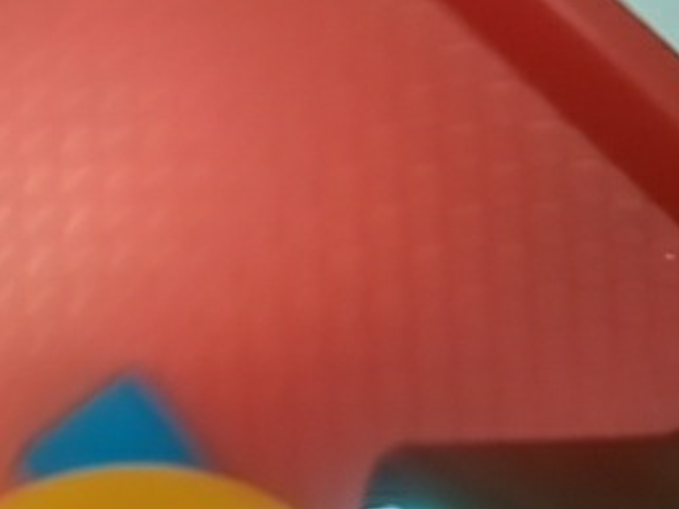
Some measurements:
Operator: Quick one: depth of point (394, 358)? In cm, please. A rough figure will do. Return JSON.
Robot: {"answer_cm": 19}
Operator: How far are point (93, 3) and point (161, 329) from each other? In cm, please. A rough figure will do. Return JSON.
Robot: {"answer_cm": 7}
Operator: If you stretched a string from point (551, 402) straight to point (394, 358), how long would it be? In cm, please. A rough figure will do. Return JSON.
Robot: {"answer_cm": 3}
